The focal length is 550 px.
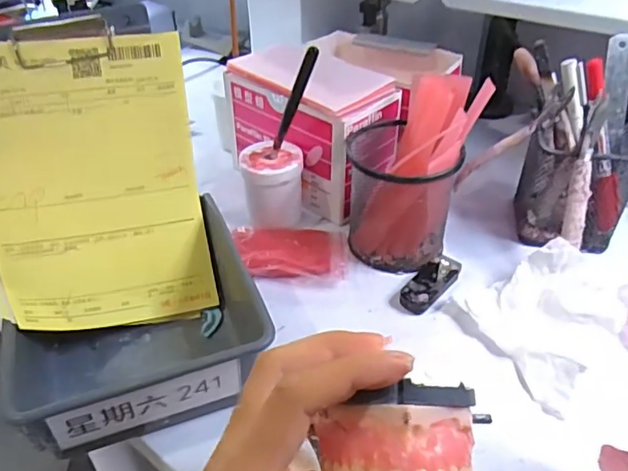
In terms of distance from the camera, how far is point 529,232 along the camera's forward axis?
0.489 meters

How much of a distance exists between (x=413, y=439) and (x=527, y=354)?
0.721 feet

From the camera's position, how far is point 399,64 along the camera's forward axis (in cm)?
61.9

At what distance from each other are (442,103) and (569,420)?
9.29 inches

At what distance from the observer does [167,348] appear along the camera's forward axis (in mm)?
396

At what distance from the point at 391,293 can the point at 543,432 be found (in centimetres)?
14.4

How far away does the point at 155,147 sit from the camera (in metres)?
0.416

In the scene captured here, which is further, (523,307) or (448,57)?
(448,57)

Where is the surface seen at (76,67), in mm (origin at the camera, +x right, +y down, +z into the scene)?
(-169, -120, 384)

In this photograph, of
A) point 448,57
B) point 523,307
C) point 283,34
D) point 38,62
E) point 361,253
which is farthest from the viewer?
point 283,34

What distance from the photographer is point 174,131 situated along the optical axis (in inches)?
16.42

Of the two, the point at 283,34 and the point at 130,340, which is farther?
the point at 283,34

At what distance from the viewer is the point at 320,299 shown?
1.453 feet

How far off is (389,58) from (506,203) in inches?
8.24

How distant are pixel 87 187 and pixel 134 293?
0.087 meters

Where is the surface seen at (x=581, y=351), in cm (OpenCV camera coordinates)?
(19.0, 8.3, 40.8)

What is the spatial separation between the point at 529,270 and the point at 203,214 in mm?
256

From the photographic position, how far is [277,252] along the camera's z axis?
1.511 ft

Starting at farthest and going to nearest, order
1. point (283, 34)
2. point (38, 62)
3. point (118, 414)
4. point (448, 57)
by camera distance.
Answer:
1. point (283, 34)
2. point (448, 57)
3. point (38, 62)
4. point (118, 414)

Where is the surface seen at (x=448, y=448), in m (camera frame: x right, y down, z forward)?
(0.049, 0.078, 0.206)

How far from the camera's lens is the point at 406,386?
0.675 ft

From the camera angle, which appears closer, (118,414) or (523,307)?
(118,414)

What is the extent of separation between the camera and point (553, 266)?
1.409ft
